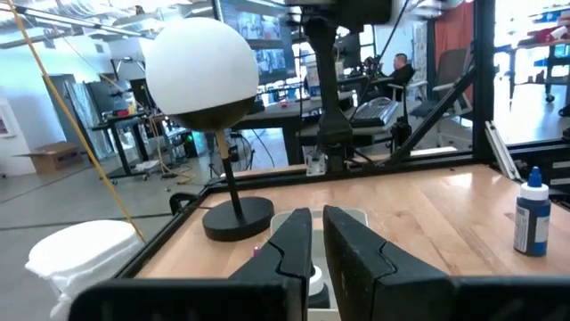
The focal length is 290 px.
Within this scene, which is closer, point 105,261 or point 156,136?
point 105,261

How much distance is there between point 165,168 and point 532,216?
4304mm

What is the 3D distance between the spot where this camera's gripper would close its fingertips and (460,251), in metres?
0.405

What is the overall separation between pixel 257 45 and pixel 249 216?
1093 millimetres

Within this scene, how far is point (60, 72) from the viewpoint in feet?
14.865

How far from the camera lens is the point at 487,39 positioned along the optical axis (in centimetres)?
63.6

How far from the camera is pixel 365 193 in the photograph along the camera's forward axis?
0.662m

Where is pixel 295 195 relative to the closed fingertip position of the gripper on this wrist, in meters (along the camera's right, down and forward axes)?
(0.009, 0.060, 0.606)

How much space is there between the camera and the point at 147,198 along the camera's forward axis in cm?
328.2

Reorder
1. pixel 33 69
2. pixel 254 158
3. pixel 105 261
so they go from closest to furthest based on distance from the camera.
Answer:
pixel 105 261, pixel 254 158, pixel 33 69

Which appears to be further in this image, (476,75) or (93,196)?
(93,196)

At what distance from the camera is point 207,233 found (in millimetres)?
576

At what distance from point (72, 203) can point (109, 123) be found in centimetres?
112.0

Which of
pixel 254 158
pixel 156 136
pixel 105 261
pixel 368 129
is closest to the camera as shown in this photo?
pixel 368 129

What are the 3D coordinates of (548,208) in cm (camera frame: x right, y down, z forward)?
(33.1, 5.7, 36.2)

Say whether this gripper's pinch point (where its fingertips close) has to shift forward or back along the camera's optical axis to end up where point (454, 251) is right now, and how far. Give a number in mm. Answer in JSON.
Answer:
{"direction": "forward", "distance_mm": 309}

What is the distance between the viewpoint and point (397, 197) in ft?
2.020

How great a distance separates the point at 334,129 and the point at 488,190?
1.168 feet

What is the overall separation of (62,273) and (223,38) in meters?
1.076

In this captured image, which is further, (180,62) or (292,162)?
(292,162)

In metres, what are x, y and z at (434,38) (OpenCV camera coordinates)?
(1.798, -1.526, 3.501)

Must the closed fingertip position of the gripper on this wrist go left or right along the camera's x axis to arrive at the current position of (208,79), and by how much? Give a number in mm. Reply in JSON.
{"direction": "left", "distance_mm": 137}

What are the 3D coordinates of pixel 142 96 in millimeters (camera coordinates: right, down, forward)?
(-2092, -962, 4131)

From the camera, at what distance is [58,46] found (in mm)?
4518

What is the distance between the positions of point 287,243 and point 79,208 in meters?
4.126

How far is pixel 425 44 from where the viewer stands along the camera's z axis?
3.543 meters

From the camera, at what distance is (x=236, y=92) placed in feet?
1.601
